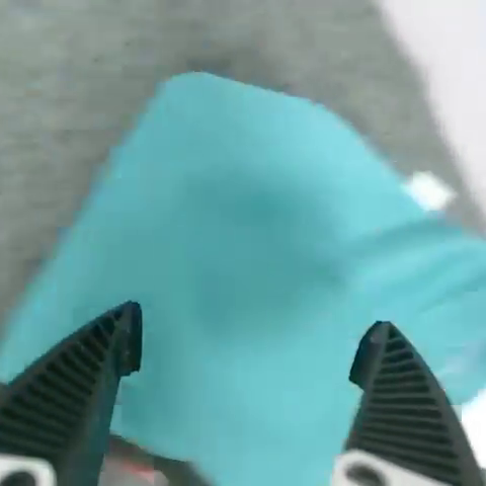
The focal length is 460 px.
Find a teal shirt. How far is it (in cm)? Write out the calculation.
Position in the image: (251, 213)
Opposite edges: (195, 466), (355, 132)
Size in the image = √((355 − 195)² + (466 − 132)²) = 370 px
Actual size ≈ 23.5 cm
Depth = focal length × actual size ÷ size in the image = 460 × 23.5 ÷ 370 = 29.2 cm
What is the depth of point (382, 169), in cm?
31.1
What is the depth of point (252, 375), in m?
0.27
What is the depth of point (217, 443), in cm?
26.3
